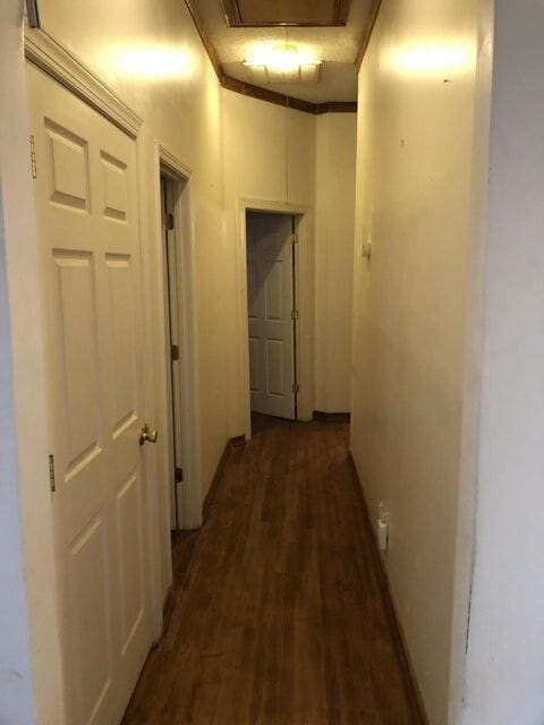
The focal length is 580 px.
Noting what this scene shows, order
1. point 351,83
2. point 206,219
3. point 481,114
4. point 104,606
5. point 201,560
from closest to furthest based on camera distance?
point 481,114, point 104,606, point 201,560, point 206,219, point 351,83

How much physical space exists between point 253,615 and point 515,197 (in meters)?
2.11

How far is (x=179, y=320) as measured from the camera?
311 cm

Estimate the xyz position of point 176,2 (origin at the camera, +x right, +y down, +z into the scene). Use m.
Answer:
(-0.45, -1.69, 2.71)

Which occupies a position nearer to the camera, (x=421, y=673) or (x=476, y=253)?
(x=476, y=253)

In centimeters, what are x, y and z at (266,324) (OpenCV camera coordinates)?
(-5, -37, 562)

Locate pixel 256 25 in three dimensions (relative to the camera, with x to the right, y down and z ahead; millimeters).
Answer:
(-90, -1991, 3398)

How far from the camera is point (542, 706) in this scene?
1.13 meters

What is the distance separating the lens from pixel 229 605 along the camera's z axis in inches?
101

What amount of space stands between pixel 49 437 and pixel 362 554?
84.1 inches

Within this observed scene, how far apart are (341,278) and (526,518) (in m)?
4.48

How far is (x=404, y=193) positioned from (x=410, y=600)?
1.54 metres

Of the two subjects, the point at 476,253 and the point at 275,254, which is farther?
the point at 275,254

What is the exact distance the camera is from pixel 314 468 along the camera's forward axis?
4363 millimetres

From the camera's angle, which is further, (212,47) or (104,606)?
(212,47)

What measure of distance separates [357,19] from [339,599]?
3175 millimetres

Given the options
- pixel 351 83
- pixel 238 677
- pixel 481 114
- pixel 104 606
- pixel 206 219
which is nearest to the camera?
pixel 481 114

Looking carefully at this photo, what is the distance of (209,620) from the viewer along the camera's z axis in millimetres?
2465

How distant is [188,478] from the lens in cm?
321

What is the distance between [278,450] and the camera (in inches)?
188

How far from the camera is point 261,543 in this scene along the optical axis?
3168mm

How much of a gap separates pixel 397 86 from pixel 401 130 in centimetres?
26

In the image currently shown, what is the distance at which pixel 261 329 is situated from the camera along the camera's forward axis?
5664 millimetres
